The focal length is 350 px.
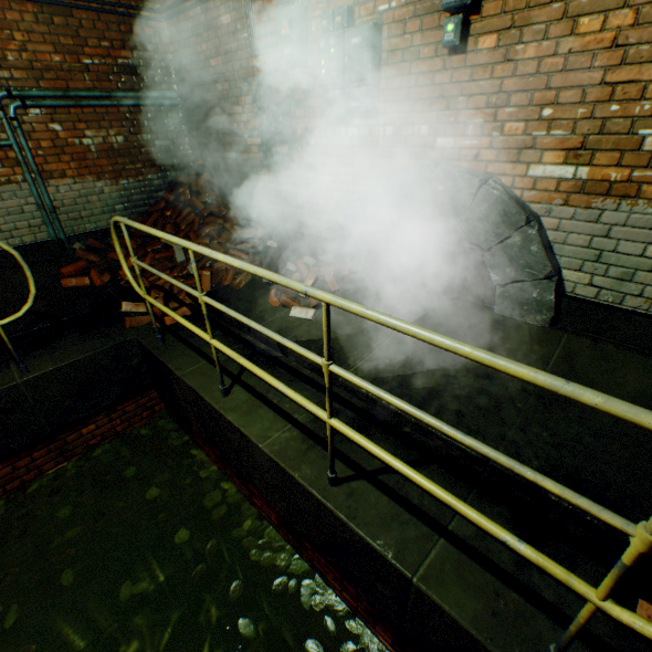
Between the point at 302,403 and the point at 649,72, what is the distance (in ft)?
9.27

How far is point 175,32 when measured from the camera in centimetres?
504

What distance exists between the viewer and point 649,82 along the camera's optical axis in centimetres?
217

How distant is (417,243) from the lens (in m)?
3.63

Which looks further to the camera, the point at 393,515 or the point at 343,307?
the point at 393,515

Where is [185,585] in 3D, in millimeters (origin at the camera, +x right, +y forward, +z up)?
(-2323, 5689, -4266)

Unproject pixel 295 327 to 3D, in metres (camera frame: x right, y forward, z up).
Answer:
(-0.32, 3.71, -0.02)

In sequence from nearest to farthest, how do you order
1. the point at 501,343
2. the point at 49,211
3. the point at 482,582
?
the point at 482,582 → the point at 501,343 → the point at 49,211

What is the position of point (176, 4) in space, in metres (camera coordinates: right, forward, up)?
(-1.99, 4.74, 4.25)

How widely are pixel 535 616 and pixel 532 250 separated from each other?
91.0 inches

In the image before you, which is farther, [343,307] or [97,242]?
[97,242]

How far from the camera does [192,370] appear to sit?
10.9 feet

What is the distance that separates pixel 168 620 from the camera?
5.34 m

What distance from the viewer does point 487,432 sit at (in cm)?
240

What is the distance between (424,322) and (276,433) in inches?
68.0

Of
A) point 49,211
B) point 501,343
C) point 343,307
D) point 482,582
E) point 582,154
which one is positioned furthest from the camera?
point 49,211

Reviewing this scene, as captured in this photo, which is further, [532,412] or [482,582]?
[532,412]

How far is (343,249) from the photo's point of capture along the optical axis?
412cm

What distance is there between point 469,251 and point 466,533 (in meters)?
2.30

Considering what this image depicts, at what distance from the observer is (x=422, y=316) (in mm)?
3414

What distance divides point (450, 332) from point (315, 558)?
2.21 m

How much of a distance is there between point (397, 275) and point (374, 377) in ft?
4.40

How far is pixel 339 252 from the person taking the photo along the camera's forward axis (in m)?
4.17
